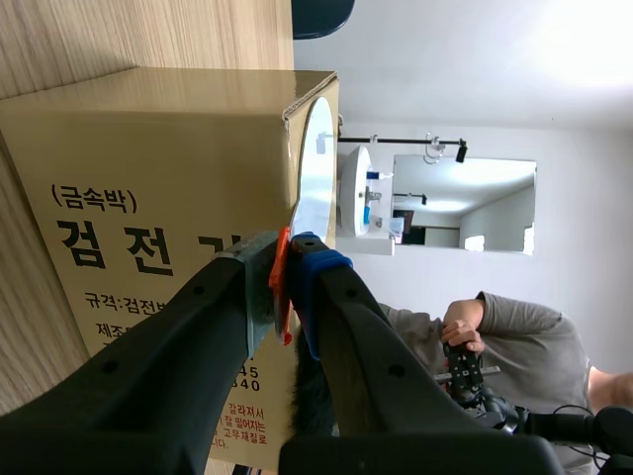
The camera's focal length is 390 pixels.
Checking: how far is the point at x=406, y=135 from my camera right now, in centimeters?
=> Estimated at 240.3 centimeters.
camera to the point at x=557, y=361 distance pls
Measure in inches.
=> About 36.8 inches.
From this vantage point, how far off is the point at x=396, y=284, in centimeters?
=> Roughly 239.2 centimeters.
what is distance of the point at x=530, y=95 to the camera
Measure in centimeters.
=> I'd estimate 189.2 centimeters.
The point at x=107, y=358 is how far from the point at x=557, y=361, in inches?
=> Around 43.5 inches.
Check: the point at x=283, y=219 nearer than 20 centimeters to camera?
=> yes
